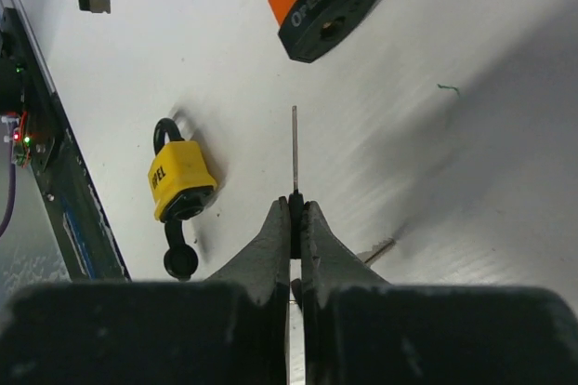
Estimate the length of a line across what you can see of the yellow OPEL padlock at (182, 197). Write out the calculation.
Actual size ≈ 3.7 cm
Endpoints: (155, 202), (212, 192)
Apparent size = sqrt((212 - 155)^2 + (202 - 192)^2) = 58 px
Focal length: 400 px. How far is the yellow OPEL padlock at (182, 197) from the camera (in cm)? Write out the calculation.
Distance from the camera = focal length * actual size / apparent size = 400 * 3.7 / 58 = 25.5 cm
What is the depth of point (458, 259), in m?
0.16
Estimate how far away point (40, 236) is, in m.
0.49
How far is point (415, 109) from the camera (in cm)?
16.6
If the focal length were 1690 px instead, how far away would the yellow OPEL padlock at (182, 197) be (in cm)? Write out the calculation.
Distance from the camera = focal length * actual size / apparent size = 1690 * 3.7 / 58 = 107.8 cm
